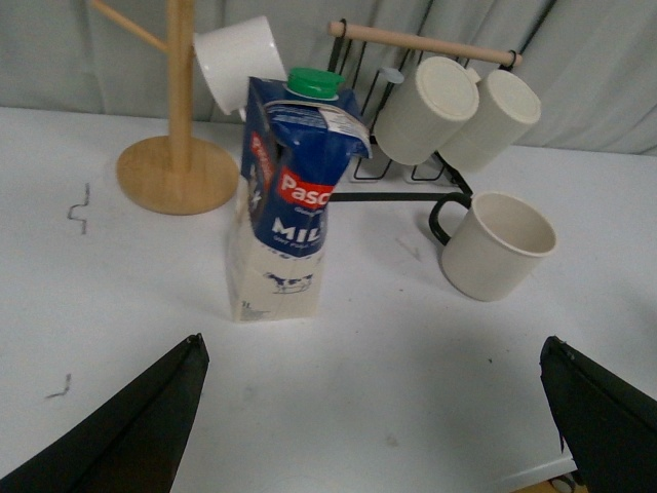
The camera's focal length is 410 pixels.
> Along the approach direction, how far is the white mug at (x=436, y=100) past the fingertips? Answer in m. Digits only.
0.337
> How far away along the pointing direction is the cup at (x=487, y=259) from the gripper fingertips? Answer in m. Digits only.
0.258
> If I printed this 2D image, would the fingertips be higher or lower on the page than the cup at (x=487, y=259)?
lower
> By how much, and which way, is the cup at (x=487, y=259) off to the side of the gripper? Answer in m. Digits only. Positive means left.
-0.144
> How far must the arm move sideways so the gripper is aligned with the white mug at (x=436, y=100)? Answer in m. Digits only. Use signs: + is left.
-0.096
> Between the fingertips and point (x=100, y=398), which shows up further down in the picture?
point (x=100, y=398)
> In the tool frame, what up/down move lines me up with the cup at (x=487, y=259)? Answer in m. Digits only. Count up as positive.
-0.132
